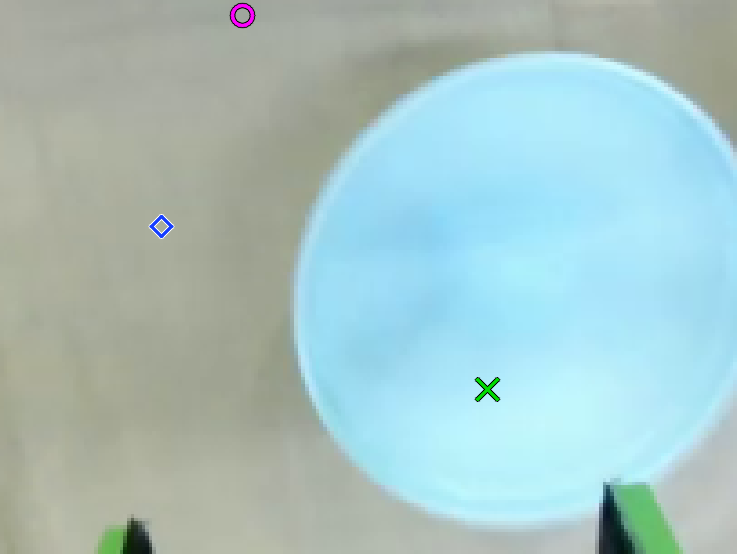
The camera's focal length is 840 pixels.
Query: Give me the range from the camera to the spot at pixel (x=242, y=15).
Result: 0.215 m
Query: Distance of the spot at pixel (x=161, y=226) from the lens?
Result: 0.229 m
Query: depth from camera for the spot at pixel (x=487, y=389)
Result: 0.237 m
